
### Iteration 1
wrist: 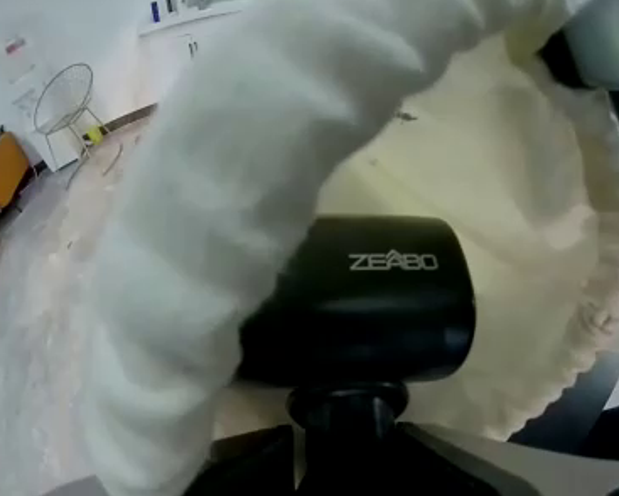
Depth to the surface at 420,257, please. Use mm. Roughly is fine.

approx. 91 millimetres

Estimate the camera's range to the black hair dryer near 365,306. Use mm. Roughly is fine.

approx. 85 millimetres

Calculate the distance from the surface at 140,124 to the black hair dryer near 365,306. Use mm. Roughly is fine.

approx. 2697 millimetres


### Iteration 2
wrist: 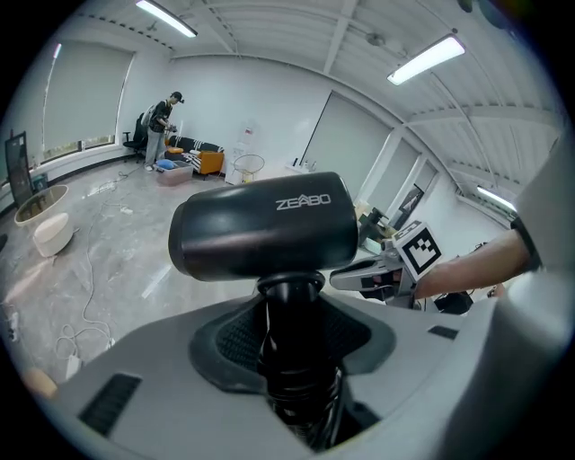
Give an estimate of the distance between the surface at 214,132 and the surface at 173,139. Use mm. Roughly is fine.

approx. 1109 millimetres

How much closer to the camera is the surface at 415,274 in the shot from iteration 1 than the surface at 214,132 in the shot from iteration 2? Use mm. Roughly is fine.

2210 millimetres

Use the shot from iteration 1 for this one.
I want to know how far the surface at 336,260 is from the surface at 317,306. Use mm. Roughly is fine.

approx. 18 millimetres

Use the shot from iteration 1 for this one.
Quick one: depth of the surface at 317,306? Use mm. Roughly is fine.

approx. 87 millimetres

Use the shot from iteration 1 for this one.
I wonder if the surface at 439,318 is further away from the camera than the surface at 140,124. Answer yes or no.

no

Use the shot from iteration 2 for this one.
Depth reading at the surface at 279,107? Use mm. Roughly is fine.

approx. 2068 millimetres

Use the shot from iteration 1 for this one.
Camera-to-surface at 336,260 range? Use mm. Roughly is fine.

approx. 93 millimetres

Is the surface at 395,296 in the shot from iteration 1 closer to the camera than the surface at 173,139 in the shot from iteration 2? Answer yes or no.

yes

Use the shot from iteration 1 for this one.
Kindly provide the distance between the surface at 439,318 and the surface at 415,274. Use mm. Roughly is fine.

approx. 19 millimetres

